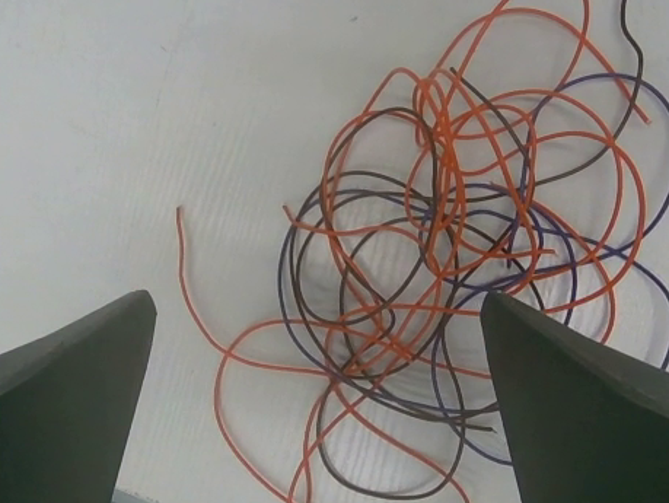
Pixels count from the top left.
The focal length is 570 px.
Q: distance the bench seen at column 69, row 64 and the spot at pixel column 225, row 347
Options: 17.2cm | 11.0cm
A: 17.2cm
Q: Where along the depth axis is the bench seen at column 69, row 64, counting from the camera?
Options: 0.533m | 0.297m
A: 0.297m
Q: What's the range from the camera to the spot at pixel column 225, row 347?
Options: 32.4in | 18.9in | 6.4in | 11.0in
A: 11.0in
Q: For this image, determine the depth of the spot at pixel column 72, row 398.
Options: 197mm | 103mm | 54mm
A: 103mm
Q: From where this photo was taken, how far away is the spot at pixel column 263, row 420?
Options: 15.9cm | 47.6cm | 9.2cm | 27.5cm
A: 27.5cm
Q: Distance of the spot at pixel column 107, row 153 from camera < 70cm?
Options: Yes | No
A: Yes
